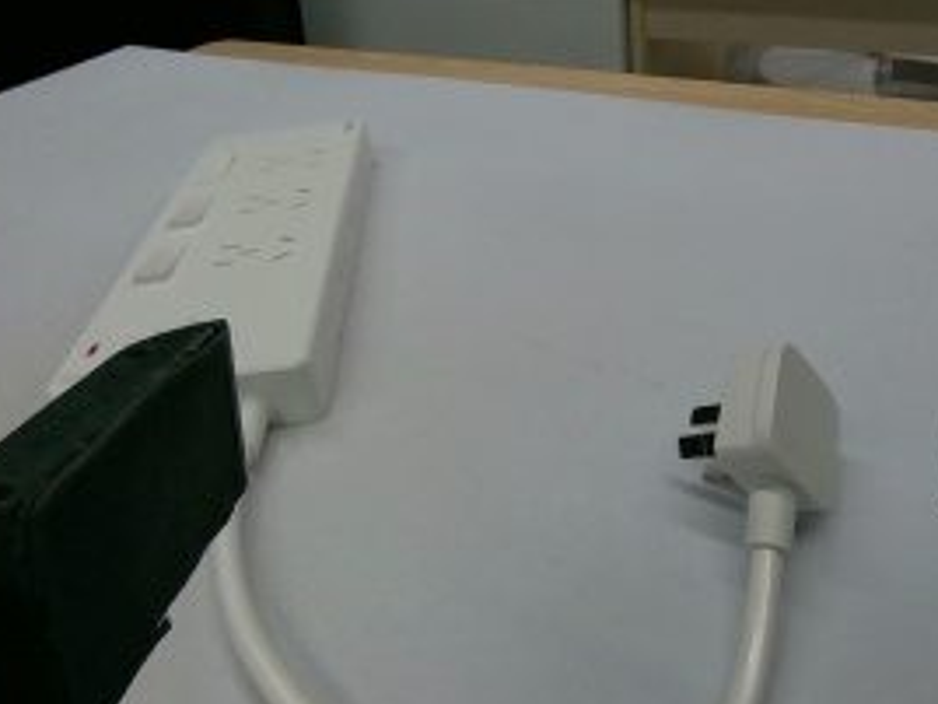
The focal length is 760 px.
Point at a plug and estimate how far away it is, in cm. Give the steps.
Location: (768, 443)
Opposite edges: (748, 492), (803, 363)
Apparent size = sqrt((803 - 748)**2 + (492 - 363)**2) = 140 px
Real size ~ 3.7 cm
Depth = focal length * real size / apparent size = 760 * 3.7 / 140 = 20.1 cm
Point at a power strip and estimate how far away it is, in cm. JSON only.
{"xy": [243, 257], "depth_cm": 29.9}
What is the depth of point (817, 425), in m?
0.202
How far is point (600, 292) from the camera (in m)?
0.299
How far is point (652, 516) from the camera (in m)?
0.208
